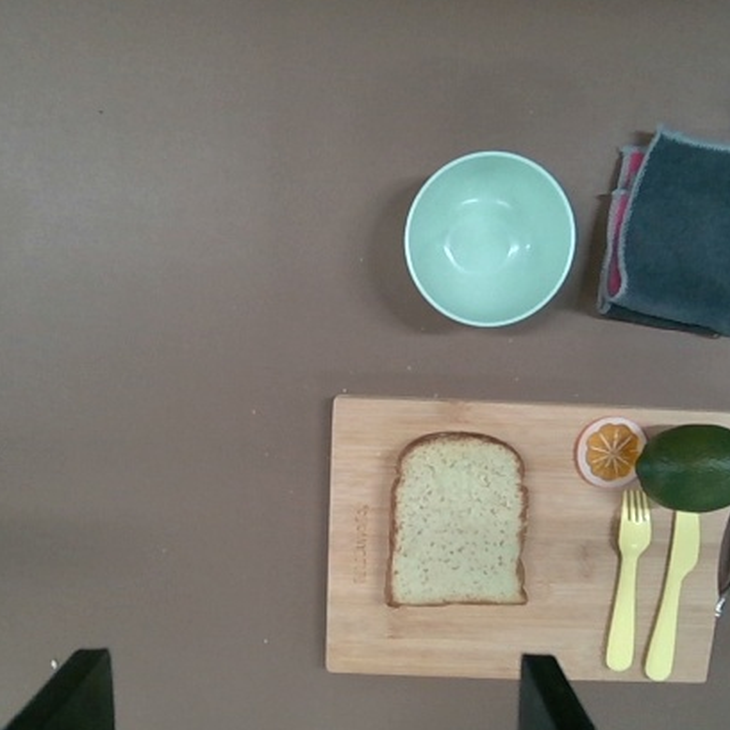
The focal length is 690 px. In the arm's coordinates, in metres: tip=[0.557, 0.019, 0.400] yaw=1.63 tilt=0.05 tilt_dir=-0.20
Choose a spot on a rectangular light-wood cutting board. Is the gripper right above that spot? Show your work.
Rectangular light-wood cutting board: pixel (373, 638)
Spot straight below the gripper: (355, 414)
Error right in the picture ≈ 0.012 m
Error up in the picture ≈ -0.193 m
Picture right, in the arm's axes = (cos(yaw), sin(yaw)) = (cos(1.63), sin(1.63)) = (-0.059, 0.998)
Picture up, in the arm's axes = (-sin(yaw), cos(yaw)) = (-0.998, -0.059)
Move = error right · picture right + error up · picture up = 0.012 · (-0.059, 0.998) + (-0.193) · (-0.998, -0.059) = (0.192, 0.023) m
Goal = tip + move = (0.557, 0.019) + (0.192, 0.023) = (0.749, 0.042) m
Length of the move = √(0.192² + 0.023²) = 0.193 m
Lined up (within 0.02 m)? 0.193 ≥ 0.02, so no
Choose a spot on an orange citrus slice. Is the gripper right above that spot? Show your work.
Orange citrus slice: pixel (607, 447)
Spot straight below the gripper: (355, 414)
Error right in the picture ≈ 0.200 m
Error up in the picture ≈ -0.028 m
Picture right, in the arm's axes = (cos(yaw), sin(yaw)) = (cos(1.63), sin(1.63)) = (-0.059, 0.998)
Picture up, in the arm's axes = (-sin(yaw), cos(yaw)) = (-0.998, -0.059)
Move = error right · picture right + error up · picture up = 0.200 · (-0.059, 0.998) + (-0.028) · (-0.998, -0.059) = (0.016, 0.201) m
Goal = tip + move = (0.557, 0.019) + (0.016, 0.201) = (0.573, 0.220) m
Length of the move = √(0.016² + 0.201²) = 0.202 m
Lined up (within 0.02 m)? 0.202 ≥ 0.02, so no
